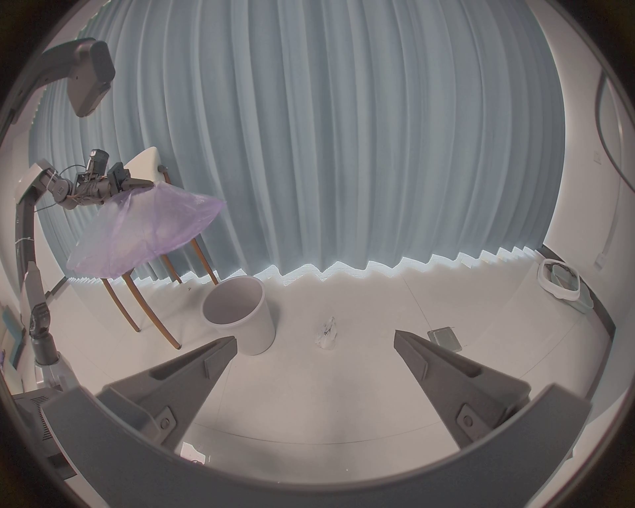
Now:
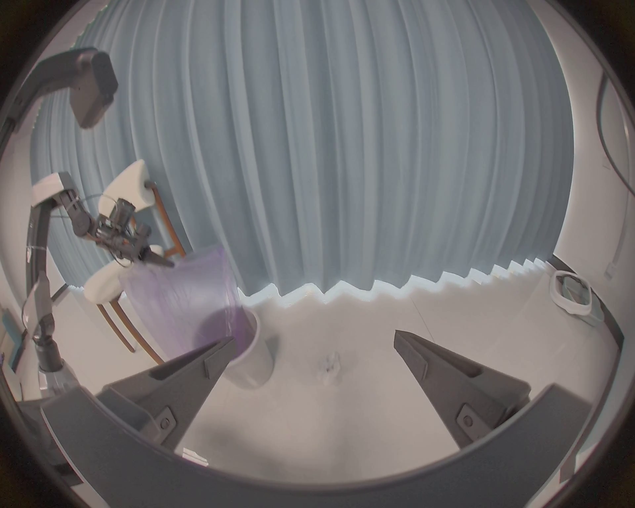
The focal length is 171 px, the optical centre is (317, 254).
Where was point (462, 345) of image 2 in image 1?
[450, 319]
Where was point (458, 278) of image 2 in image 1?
[447, 260]
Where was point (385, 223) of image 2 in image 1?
[378, 205]
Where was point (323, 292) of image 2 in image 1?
[321, 271]
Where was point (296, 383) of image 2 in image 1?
[296, 349]
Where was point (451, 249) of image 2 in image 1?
[440, 232]
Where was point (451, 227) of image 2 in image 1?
[440, 211]
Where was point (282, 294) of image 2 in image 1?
[282, 273]
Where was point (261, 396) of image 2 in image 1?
[264, 362]
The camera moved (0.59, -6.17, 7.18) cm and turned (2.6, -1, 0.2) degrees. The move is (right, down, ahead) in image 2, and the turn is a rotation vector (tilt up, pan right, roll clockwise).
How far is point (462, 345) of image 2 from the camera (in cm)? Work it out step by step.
Match in image 1: (450, 319)
Lens distortion: too large to triangulate
Depth by eye ≈ 50.8 cm
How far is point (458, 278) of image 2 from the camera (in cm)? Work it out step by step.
Match in image 1: (447, 260)
Lens distortion: too large to triangulate
Depth by eye ≈ 84.4 cm
